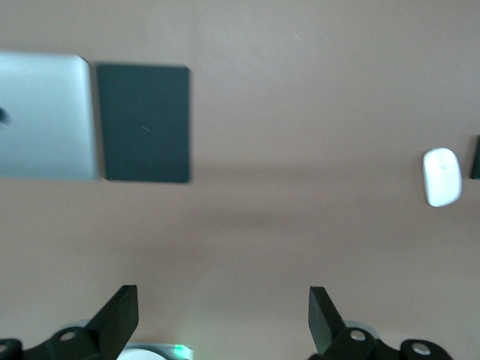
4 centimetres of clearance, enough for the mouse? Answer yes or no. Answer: no
